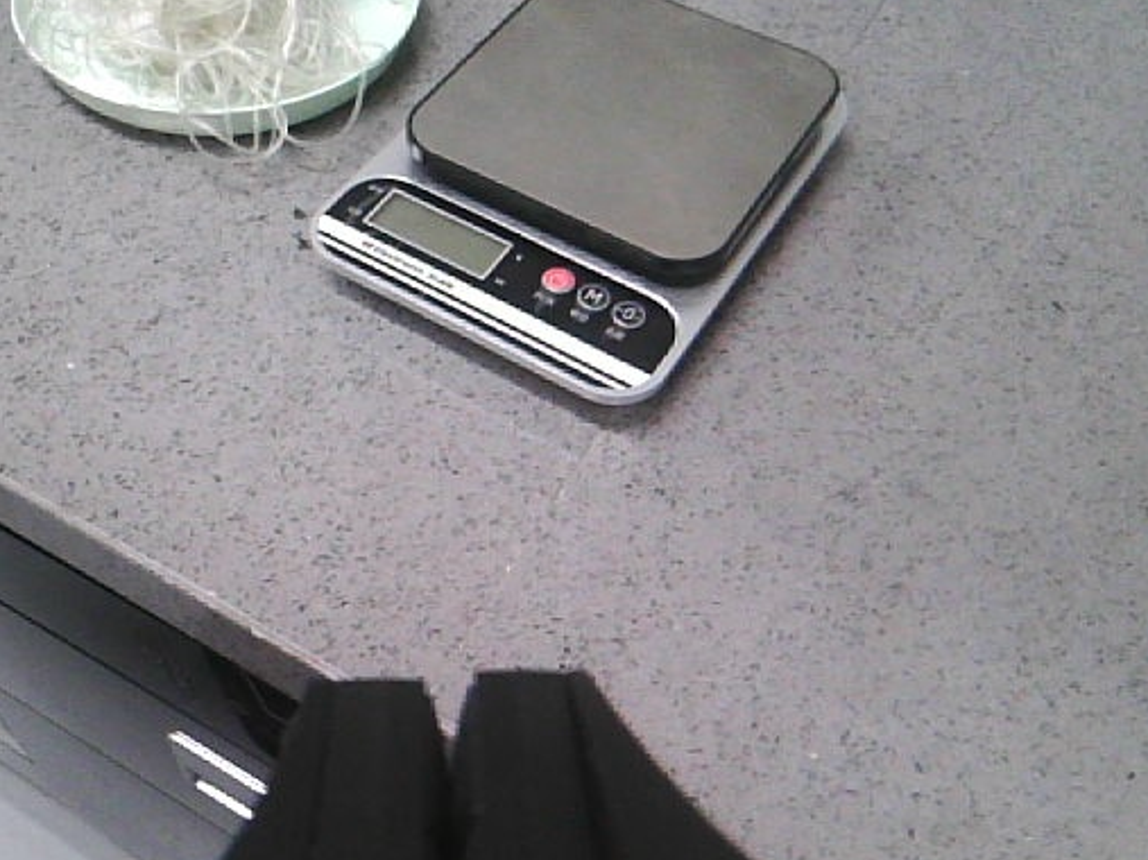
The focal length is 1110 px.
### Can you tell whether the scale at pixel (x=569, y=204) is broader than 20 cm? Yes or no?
No.

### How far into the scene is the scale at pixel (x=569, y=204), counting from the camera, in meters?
0.410 m.

